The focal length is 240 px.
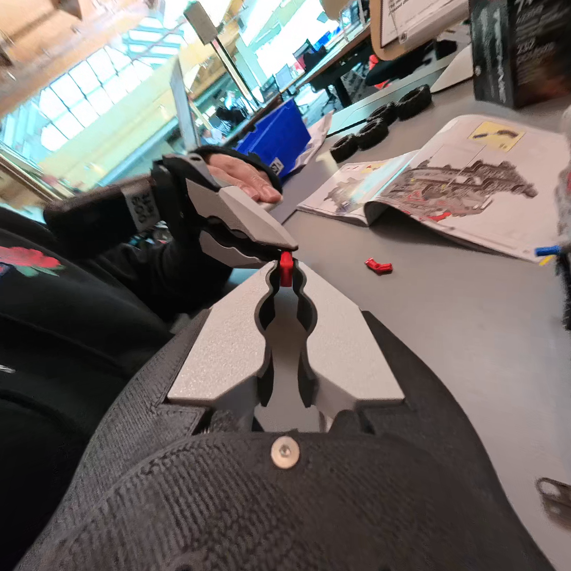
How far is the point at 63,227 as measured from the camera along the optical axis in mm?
167

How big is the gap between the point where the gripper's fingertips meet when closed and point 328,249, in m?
0.17

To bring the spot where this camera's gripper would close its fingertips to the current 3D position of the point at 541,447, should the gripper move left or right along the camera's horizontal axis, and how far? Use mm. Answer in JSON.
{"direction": "right", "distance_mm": 119}

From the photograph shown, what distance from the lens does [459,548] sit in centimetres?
3.8

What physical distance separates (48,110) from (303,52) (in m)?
4.69

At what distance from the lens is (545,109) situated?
0.24 meters

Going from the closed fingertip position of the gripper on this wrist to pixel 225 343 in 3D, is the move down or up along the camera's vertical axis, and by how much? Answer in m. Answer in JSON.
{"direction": "down", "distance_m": 0.034}

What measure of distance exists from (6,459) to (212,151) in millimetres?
254

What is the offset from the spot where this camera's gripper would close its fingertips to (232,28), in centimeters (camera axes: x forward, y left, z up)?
(462.3, 105.8, 509.9)

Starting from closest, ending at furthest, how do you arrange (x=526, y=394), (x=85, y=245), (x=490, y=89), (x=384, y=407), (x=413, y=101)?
(x=384, y=407), (x=526, y=394), (x=85, y=245), (x=490, y=89), (x=413, y=101)

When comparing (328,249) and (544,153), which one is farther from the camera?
(328,249)

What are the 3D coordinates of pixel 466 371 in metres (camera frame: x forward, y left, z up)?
(0.146, -0.111, -0.053)

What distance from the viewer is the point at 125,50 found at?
4.50 metres

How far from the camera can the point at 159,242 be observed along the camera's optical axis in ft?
1.30

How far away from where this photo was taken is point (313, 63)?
3.73 metres

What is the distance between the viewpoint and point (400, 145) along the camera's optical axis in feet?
1.25

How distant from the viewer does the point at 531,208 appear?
18.2cm

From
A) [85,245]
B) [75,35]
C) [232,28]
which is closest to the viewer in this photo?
[85,245]

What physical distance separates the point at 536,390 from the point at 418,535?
0.14 metres

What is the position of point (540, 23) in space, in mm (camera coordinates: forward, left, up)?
(218, -232, 239)

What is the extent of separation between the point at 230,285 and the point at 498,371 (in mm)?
355

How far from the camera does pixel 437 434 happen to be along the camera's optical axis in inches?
2.22

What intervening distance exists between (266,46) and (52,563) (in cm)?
660.2

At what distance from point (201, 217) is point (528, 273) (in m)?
0.25

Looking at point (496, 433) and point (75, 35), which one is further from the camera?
point (75, 35)

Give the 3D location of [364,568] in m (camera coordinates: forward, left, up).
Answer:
(0.037, -0.012, -0.043)
